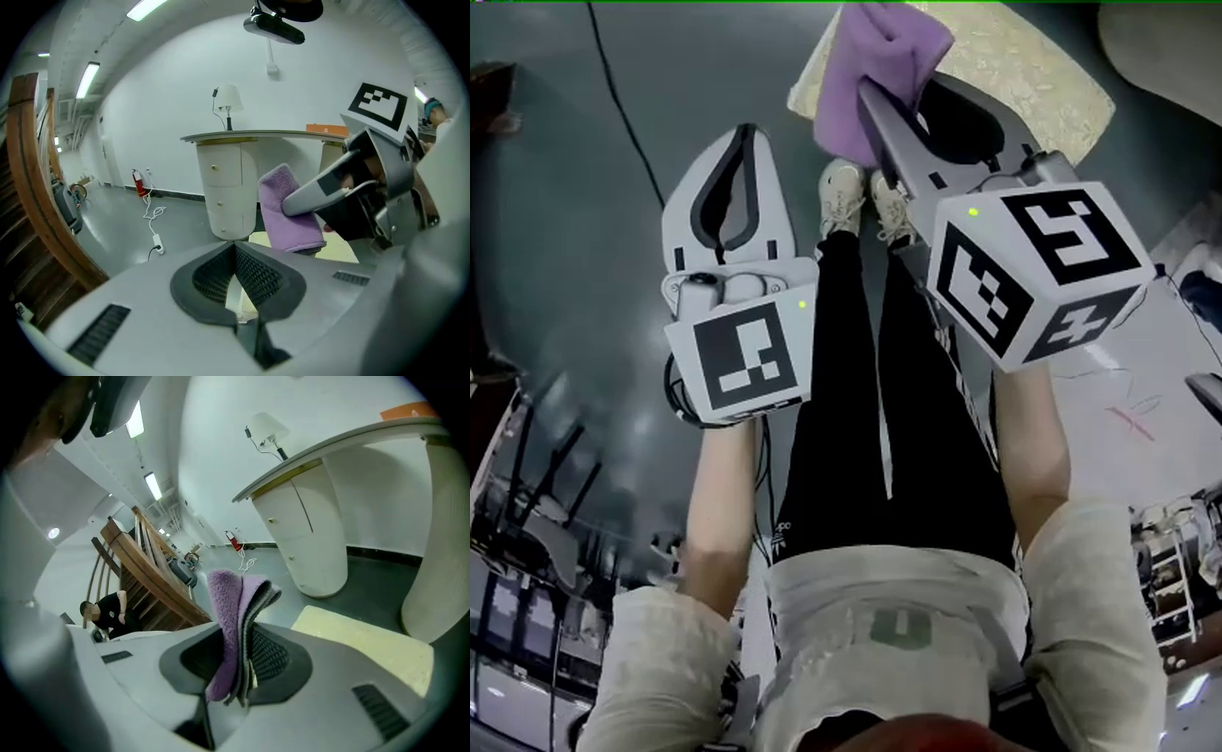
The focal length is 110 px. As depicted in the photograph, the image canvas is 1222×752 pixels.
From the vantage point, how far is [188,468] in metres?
1.473

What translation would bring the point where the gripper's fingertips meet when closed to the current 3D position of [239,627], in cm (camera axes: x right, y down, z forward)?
(1.0, -0.2, -2.0)

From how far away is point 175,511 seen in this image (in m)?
4.338

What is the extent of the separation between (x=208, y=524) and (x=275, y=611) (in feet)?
9.472

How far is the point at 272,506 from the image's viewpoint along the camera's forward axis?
1.322 ft

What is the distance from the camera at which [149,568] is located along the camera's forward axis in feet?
2.445

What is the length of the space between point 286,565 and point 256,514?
696 mm

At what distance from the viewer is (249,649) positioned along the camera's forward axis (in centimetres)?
9.0

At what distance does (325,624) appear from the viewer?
189 millimetres

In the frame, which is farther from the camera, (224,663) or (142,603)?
(142,603)

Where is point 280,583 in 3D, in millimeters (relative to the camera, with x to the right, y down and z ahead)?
(401, 142, 964)

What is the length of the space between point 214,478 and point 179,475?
1.452 meters

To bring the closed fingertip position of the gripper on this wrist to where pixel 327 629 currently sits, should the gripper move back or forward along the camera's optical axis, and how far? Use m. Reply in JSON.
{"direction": "forward", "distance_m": 0.073}

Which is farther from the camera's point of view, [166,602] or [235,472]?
[235,472]

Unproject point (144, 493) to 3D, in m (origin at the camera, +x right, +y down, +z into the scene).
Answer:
(-2.449, -1.975, 2.164)

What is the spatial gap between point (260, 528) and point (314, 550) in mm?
1068

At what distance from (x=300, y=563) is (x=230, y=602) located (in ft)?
1.778

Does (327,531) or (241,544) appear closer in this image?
(327,531)

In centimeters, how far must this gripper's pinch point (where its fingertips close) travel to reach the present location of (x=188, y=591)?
192.2

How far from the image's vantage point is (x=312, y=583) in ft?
1.855

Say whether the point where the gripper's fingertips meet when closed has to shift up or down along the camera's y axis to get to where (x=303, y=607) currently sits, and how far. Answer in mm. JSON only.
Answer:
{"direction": "down", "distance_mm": 222}

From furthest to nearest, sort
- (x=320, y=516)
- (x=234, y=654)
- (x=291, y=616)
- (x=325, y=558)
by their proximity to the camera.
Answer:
(x=291, y=616)
(x=325, y=558)
(x=320, y=516)
(x=234, y=654)

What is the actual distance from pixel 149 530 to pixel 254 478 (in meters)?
2.648

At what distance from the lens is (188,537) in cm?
522.1

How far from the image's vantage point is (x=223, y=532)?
8.467ft

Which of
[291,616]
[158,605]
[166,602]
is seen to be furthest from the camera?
[158,605]

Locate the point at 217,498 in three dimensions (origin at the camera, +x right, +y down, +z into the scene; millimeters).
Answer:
(-296, -1107, 1626)
